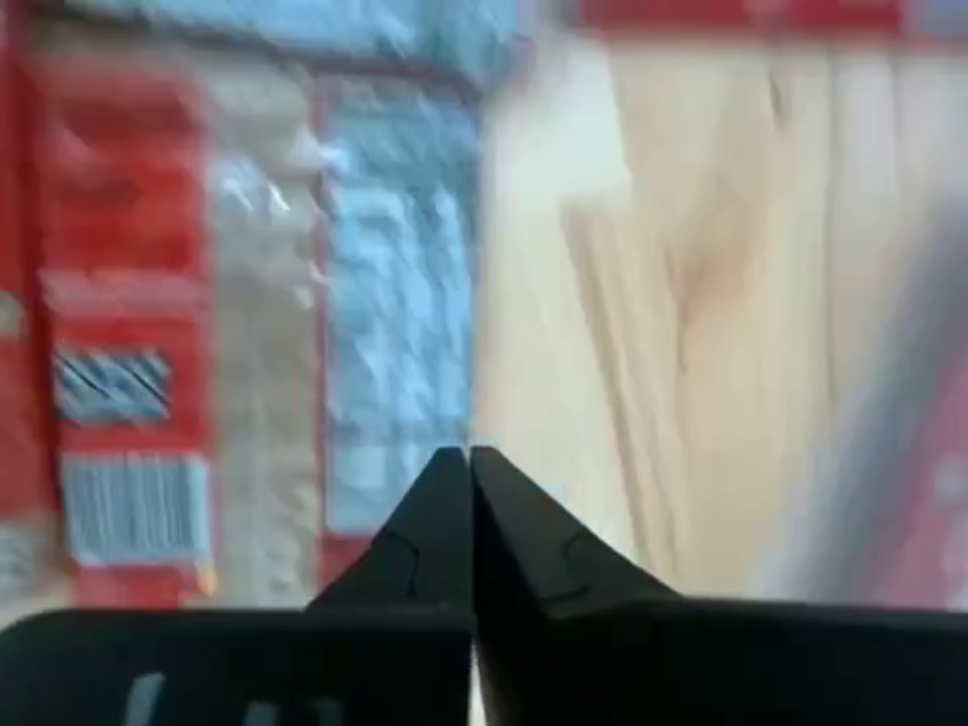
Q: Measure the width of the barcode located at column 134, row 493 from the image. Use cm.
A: Around 3.0 cm, I'd say.
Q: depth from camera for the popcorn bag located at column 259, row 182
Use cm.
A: About 13.5 cm.
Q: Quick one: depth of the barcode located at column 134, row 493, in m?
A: I'd say 0.145 m.
